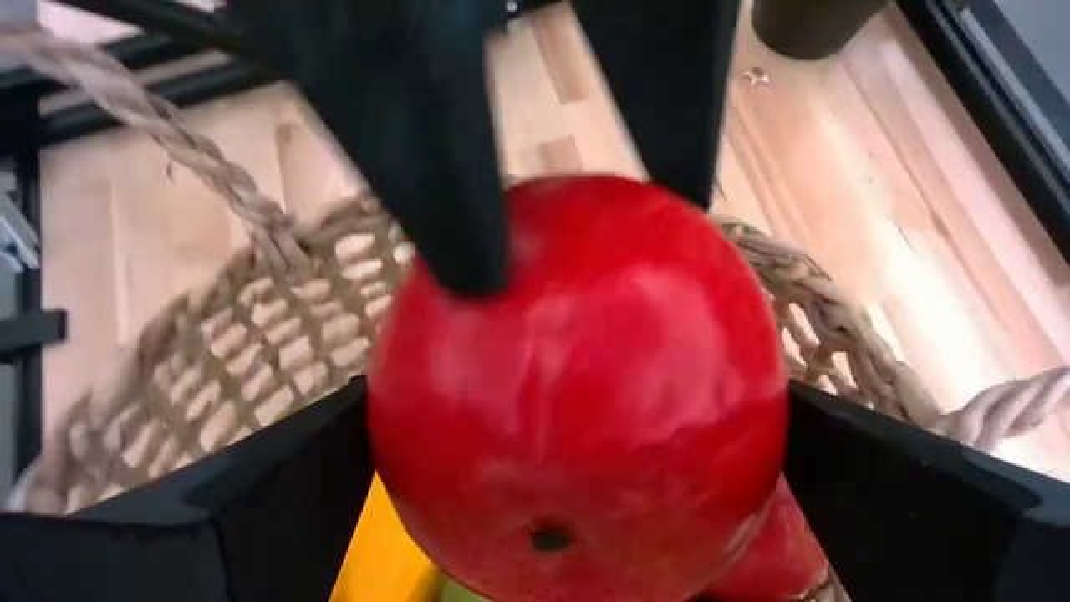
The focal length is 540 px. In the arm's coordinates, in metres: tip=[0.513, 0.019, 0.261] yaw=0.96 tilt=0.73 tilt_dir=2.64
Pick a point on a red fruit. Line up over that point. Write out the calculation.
Red fruit: at (577, 398)
Where the gripper would land: (582, 394)
Gap right in the image: about -0.001 m
Gap up in the image: about -0.008 m
Image right, in the arm's axes = (cos(yaw), sin(yaw)) = (cos(0.96), sin(0.96)) = (0.574, 0.819)
Image up, in the arm's axes = (-sin(yaw), cos(yaw)) = (-0.819, 0.574)
Move = gap right * image right + gap up * image up = -0.001 * (0.574, 0.819) + (-0.008) * (-0.819, 0.574) = (0.006, -0.005) m
Goal = tip + move = (0.513, 0.019) + (0.006, -0.005) = (0.519, 0.014) m
Length of the move = sqrt(0.006^2 + (-0.005)^2) = 0.008 m
Lined up before moving (within 0.02 m)? 0.008 < 0.02, so yes
